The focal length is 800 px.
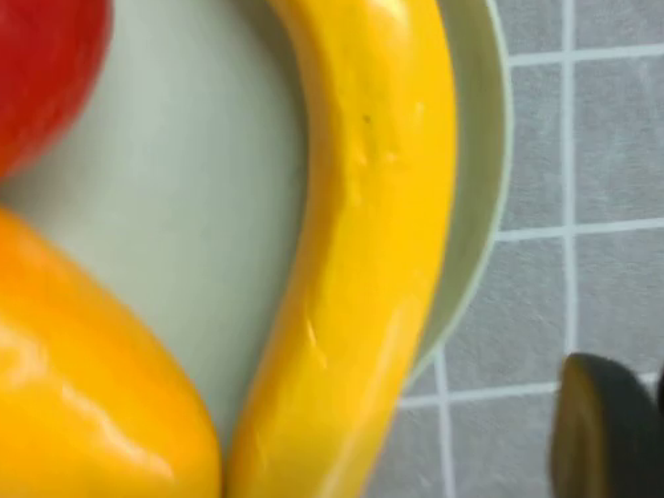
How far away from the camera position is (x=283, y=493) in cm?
17.5

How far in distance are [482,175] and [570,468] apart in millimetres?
98

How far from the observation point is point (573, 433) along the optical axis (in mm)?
104

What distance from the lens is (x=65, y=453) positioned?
0.514 feet

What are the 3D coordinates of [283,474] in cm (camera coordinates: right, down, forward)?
(-1.0, 4.9, 17.4)

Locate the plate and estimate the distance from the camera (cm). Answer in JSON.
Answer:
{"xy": [477, 121], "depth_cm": 18.9}

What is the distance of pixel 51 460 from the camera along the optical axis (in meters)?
0.156

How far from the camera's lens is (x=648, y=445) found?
0.084m

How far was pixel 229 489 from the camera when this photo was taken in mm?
182

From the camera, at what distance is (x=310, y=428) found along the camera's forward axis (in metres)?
0.172

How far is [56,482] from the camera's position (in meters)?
0.157

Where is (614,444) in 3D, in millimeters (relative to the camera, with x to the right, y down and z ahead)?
(29, 20, 84)

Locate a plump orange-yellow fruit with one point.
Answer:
(39, 387)
